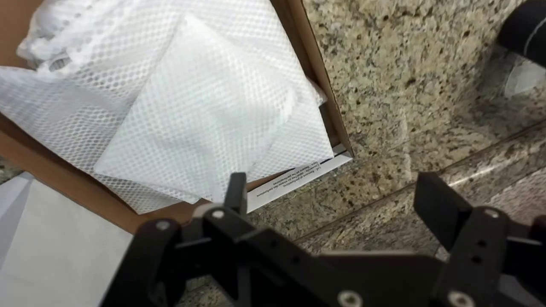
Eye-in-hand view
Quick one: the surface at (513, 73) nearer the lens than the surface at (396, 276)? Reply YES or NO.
NO.

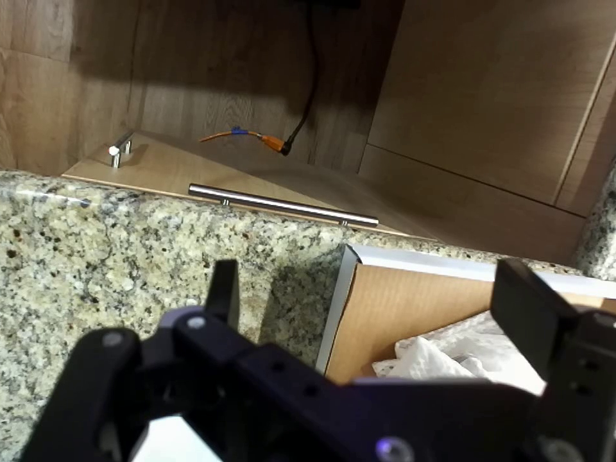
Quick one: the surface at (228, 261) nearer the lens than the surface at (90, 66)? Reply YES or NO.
YES.

